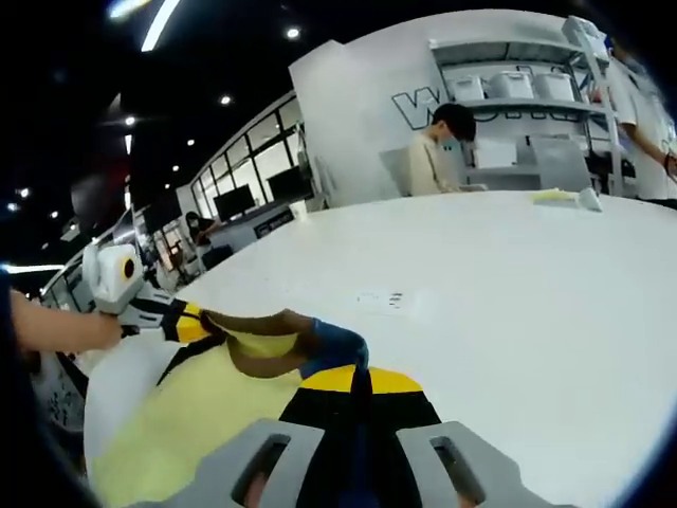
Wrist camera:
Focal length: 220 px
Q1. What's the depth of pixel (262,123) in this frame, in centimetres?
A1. 336.0 cm

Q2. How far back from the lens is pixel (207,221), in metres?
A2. 2.790 m

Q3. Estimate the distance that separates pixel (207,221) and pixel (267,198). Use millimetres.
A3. 1650 mm

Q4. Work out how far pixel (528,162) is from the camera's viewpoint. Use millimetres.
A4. 1548 mm

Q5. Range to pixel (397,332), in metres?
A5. 0.225 m

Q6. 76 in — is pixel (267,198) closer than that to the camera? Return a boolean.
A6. False

